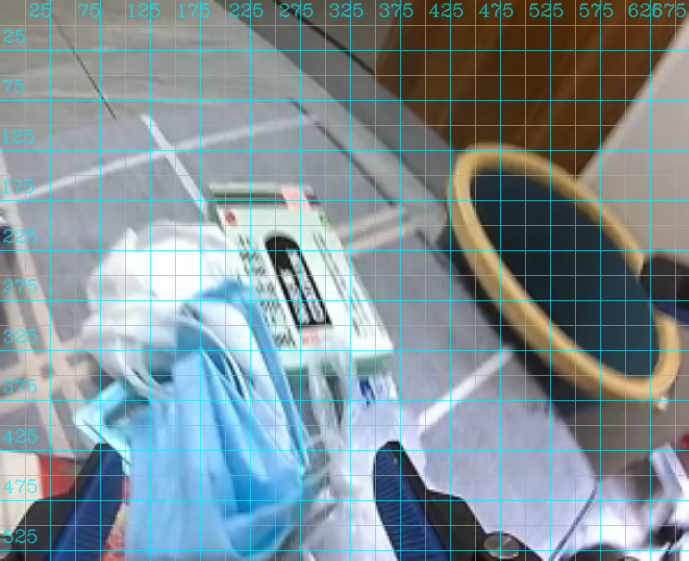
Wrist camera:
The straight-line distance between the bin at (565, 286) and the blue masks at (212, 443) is 46.3cm.
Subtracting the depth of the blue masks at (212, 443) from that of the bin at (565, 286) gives 35.9cm.
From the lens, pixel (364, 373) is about 24.4cm away.
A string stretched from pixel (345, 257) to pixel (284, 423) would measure 13.7cm.
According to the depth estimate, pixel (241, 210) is 27.3cm from the camera.
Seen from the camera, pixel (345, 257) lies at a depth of 28.1cm.
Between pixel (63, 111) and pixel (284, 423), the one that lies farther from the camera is pixel (63, 111).
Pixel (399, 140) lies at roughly 84.5cm from the camera.
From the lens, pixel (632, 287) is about 43.3cm away.
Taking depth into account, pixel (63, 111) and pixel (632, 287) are 82.5cm apart.
